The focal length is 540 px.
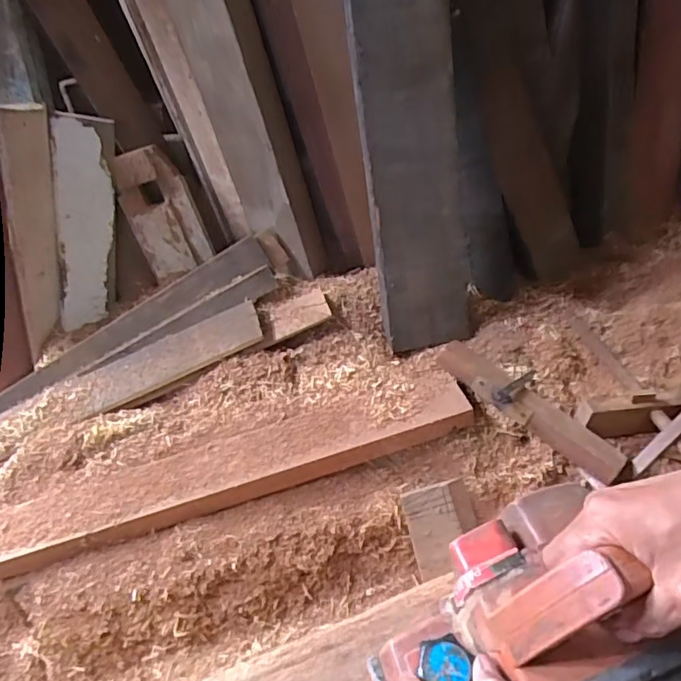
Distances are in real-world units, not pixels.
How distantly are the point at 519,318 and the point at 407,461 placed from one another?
37.3 cm

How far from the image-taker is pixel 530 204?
1.131 m

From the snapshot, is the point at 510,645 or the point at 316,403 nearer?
the point at 510,645

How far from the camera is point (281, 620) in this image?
2.535 feet

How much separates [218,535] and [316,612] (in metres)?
0.179

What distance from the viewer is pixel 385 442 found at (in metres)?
0.817

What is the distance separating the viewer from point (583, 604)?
0.317m

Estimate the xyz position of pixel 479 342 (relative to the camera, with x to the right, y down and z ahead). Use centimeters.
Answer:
(25.2, 0.4, 99.2)

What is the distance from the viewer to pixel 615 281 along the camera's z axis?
1.189 m

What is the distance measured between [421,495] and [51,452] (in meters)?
0.606

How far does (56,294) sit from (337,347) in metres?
0.585

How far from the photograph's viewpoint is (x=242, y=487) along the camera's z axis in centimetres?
80.0

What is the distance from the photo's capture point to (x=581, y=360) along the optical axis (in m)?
0.951

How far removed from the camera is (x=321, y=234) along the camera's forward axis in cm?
109.9

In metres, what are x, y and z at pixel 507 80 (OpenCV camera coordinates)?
(0.341, -0.530, 1.108)

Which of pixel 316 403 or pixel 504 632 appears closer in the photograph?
pixel 504 632

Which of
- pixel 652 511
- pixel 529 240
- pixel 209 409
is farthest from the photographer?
pixel 529 240

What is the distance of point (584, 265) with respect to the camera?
3.984 ft

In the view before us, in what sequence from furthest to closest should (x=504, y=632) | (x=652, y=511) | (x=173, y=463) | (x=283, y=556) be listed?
(x=173, y=463) > (x=283, y=556) > (x=504, y=632) > (x=652, y=511)

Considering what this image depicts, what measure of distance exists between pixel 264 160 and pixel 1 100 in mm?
465

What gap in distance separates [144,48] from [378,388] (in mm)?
746

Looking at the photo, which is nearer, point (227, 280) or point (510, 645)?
point (510, 645)

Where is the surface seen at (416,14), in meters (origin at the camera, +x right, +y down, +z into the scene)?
(0.106, -0.452, 0.755)
